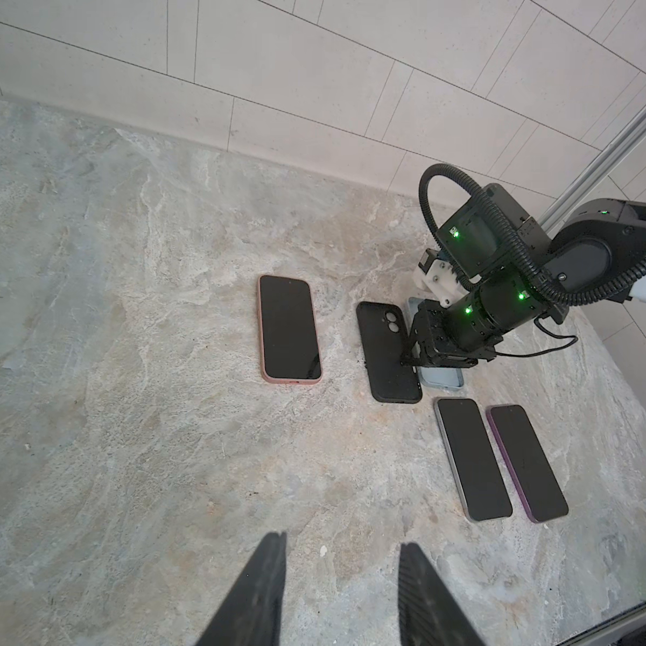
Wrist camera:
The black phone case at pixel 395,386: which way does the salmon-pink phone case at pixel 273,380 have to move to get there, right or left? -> Right.
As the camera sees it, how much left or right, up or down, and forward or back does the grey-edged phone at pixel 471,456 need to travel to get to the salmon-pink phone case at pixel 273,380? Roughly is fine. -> 247 mm left, 96 mm up, 48 mm back.
